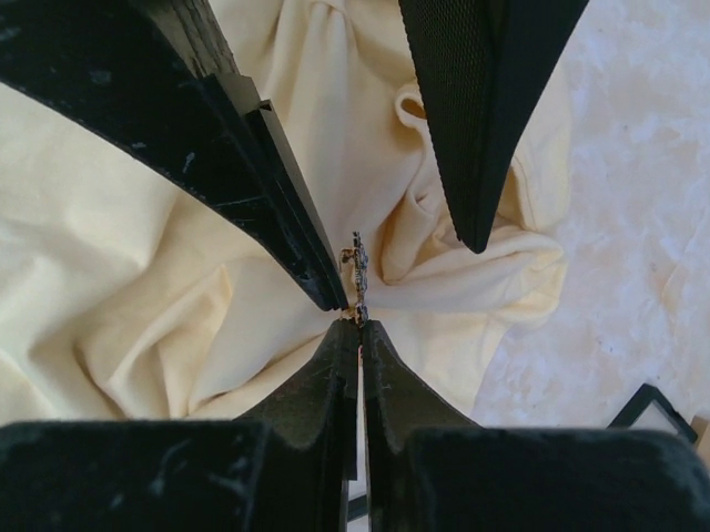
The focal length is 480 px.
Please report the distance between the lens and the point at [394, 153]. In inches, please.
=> 9.9
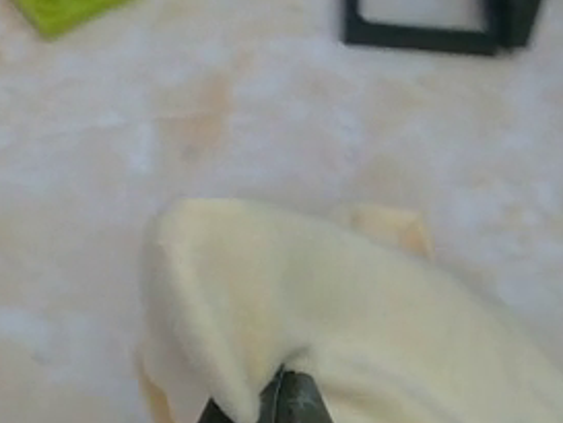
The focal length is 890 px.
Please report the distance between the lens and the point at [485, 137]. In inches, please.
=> 14.6
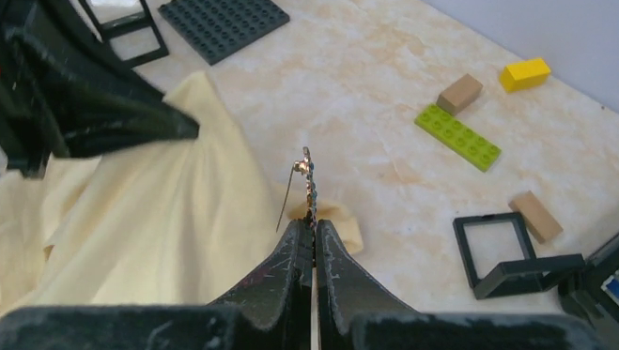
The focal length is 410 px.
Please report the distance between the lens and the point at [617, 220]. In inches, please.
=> 16.1
